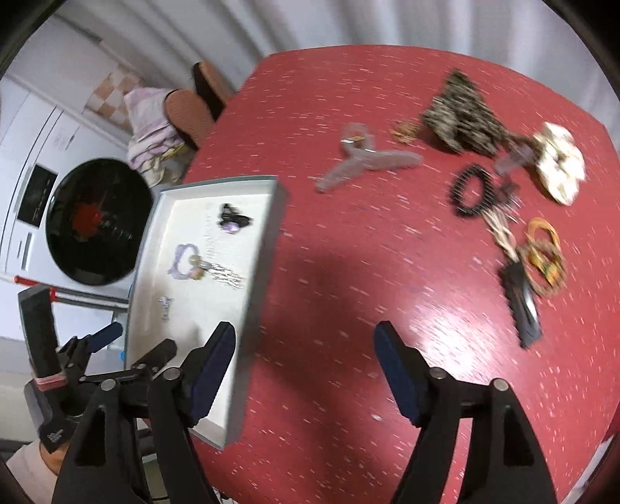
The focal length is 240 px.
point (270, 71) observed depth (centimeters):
35
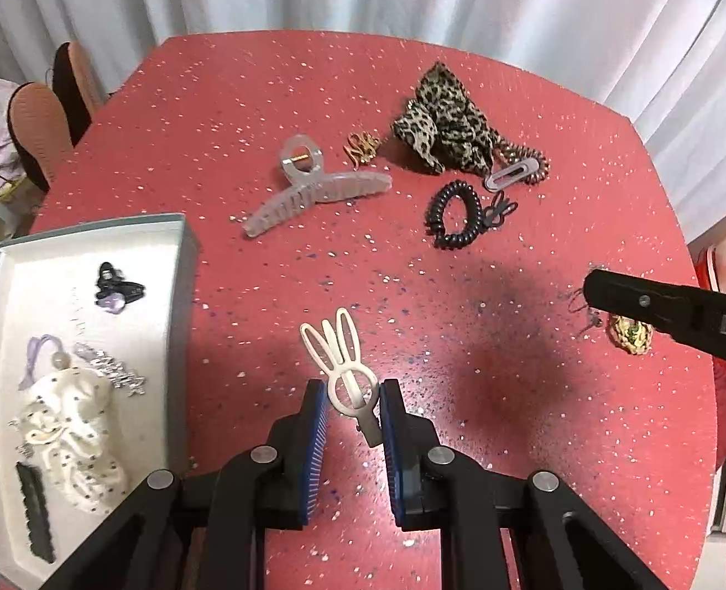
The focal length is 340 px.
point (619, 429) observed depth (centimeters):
20
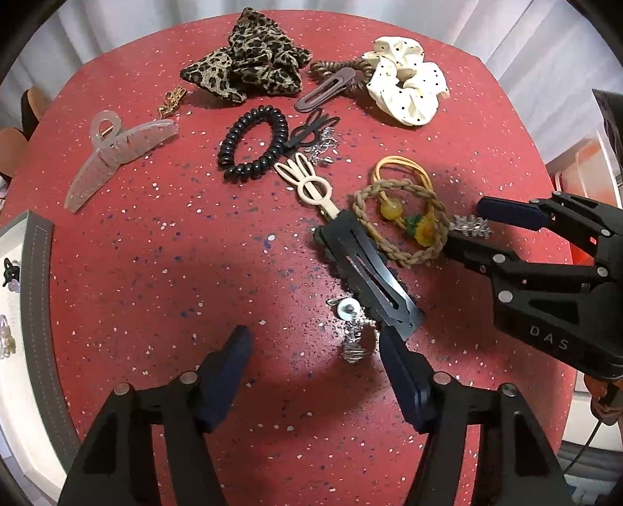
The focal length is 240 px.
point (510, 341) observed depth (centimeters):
14
